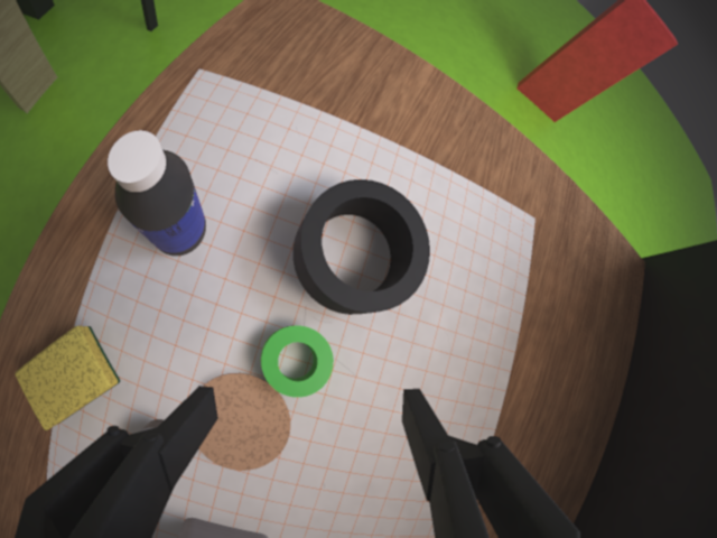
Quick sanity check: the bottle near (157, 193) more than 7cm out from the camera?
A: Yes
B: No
A

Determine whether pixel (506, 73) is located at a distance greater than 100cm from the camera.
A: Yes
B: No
A

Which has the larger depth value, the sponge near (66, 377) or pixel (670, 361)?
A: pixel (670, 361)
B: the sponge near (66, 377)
A

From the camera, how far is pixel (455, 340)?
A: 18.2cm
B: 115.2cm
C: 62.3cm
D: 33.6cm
D

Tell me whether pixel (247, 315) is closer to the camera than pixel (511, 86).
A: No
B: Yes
B

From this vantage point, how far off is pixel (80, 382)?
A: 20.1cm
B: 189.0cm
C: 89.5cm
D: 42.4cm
A

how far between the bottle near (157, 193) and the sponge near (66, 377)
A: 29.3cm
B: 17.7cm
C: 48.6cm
B

